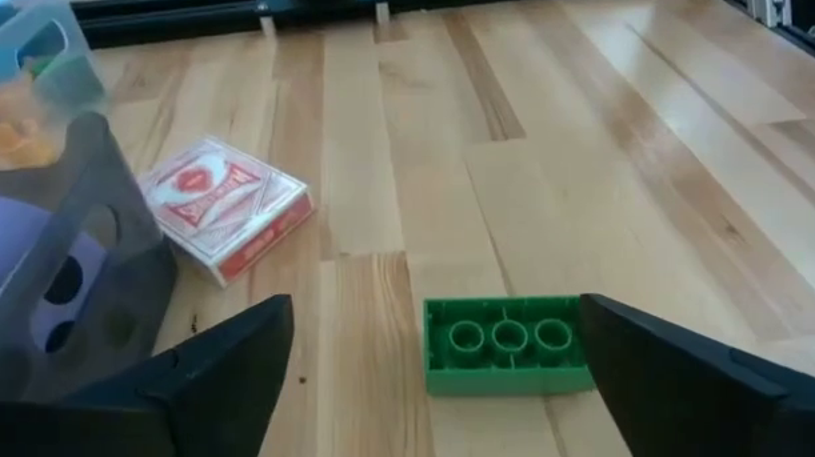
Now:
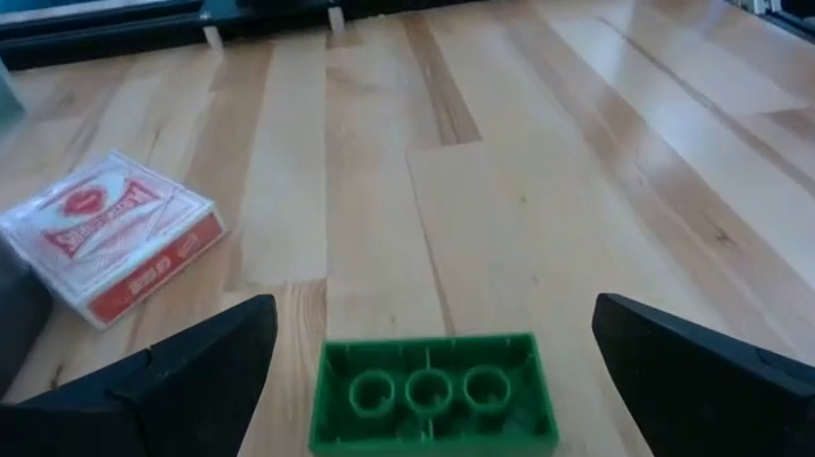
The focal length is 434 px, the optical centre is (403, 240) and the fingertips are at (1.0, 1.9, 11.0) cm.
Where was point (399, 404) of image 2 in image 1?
[487, 344]
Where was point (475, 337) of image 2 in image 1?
[542, 297]
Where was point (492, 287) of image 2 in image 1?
[543, 261]
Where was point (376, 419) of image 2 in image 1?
[471, 354]
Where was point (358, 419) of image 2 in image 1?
[458, 353]
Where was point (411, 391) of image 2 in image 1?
[495, 335]
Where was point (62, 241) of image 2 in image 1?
[184, 213]
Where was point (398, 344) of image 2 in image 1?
[483, 301]
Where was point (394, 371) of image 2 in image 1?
[481, 321]
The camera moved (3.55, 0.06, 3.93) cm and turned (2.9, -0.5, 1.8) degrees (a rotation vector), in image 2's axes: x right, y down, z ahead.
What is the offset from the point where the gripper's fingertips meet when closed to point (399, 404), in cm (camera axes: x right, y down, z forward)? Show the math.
Match in image 1: (487, 344)
Lens distortion: small
With the camera's turn undone = (487, 344) rotated by (-2.9, 0.5, -1.8) degrees = (496, 365)
Parallax in x = 496 - 399 = 97 px
Pixels from centre = 496 - 403 = 93 px
Depth = (focal length × move right - pixels from centre × move ahead) / parallax = (434 × 3.55 - 93 × 3.93) / 97 = (1540.7 - 365.49) / 97 = 1175.21 / 97 = 12.1 cm
Right of the camera = (x - centre x) × depth / focal length = (399 - 403) × 12.1 / 434 = -0.1 cm
Down from the camera = (y - centre y) × depth / focal length = (404 - 240) × 12.1 / 434 = 4.6 cm
From the fingertips = (right, down, depth) - fingertips = (-0.1, 4.6, 12.1) - (1.0, 1.9, 11.0) = (-1.1, 2.7, 1.1) cm
Is that point where the fingertips would close? no
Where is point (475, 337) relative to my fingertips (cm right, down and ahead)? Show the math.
Match in image 1: (542, 297)
Lens distortion: small
With the camera's turn undone = (542, 297) rotated by (-2.9, 0.5, -1.8) degrees = (549, 315)
Parallax in x = 549 - 475 = 74 px
Pixels from centre = 549 - 403 = 146 px
Depth = (focal length × move right - pixels from centre × move ahead) / parallax = (434 × 3.55 - 146 × 3.93) / 74 = (1540.7 - 573.78) / 74 = 966.92 / 74 = 13.1 cm
Right of the camera = (x - centre x) × depth / focal length = (475 - 403) × 13.1 / 434 = 2.2 cm
Down from the camera = (y - centre y) × depth / focal length = (337 - 240) × 13.1 / 434 = 2.9 cm
From the fingertips = (right, down, depth) - fingertips = (2.2, 2.9, 13.1) - (1.0, 1.9, 11.0) = (1.2, 1.0, 2.1) cm
Is that point where the fingertips would close? no
